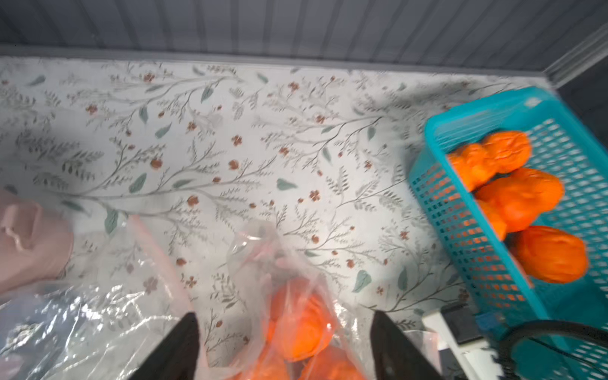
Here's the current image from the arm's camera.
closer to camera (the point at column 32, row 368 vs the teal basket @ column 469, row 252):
The point at column 32, row 368.
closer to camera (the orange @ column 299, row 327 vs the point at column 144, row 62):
The orange @ column 299, row 327.
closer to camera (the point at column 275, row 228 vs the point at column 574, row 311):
The point at column 275, row 228.
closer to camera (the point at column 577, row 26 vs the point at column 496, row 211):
The point at column 496, row 211.
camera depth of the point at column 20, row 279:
22 centimeters.
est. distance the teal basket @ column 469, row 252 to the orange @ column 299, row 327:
24 centimeters.
